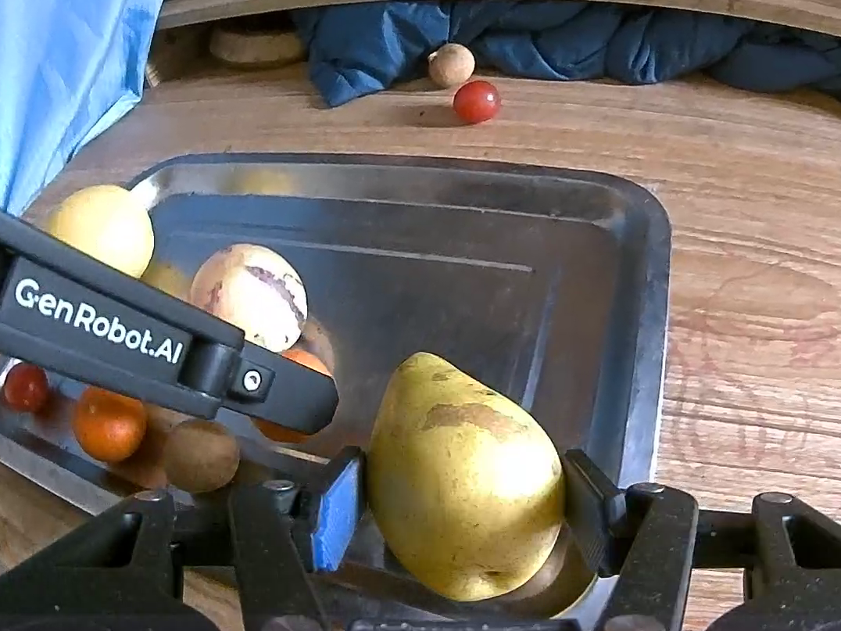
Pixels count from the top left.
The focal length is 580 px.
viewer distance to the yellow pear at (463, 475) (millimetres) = 118
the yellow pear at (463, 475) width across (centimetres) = 5.0
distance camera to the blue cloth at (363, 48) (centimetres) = 34.1
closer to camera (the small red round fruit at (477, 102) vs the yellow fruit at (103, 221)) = yellow fruit
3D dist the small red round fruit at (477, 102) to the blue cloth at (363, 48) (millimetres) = 96
